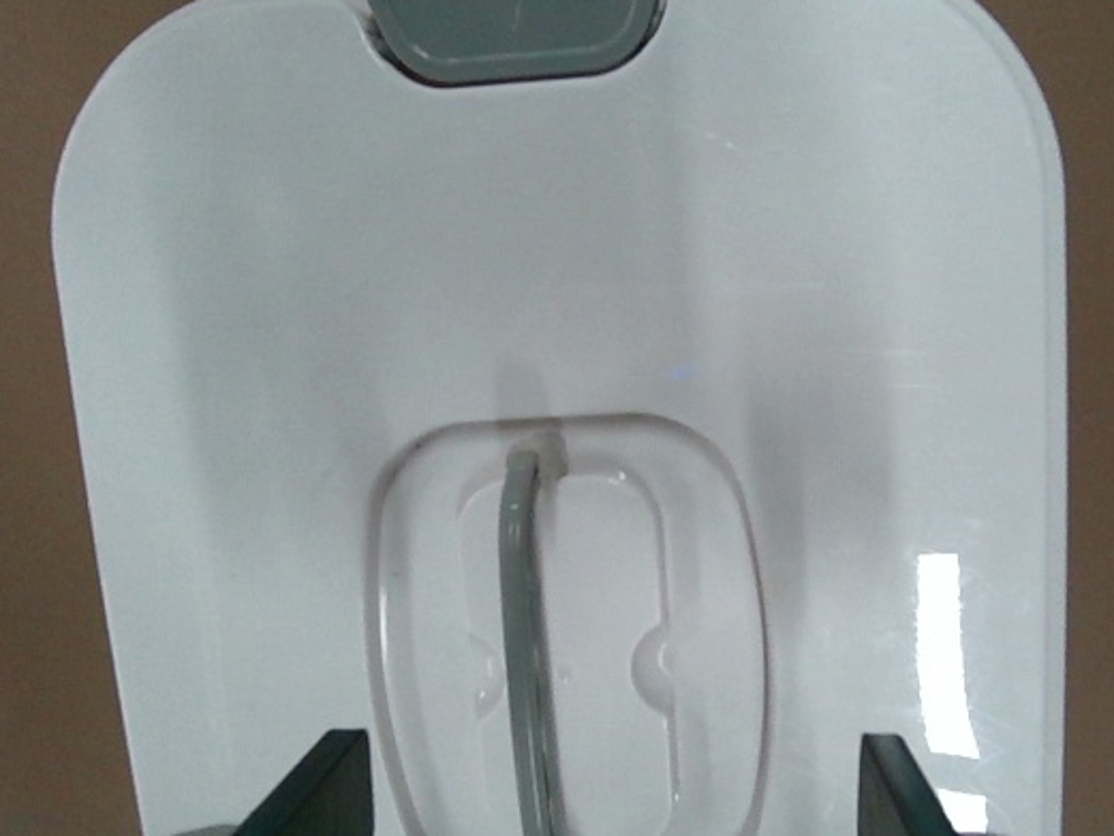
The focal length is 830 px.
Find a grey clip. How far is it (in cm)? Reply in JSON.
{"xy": [469, 11], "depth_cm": 17.4}
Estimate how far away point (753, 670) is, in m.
0.202
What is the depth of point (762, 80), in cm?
17.6
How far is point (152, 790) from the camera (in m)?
0.217
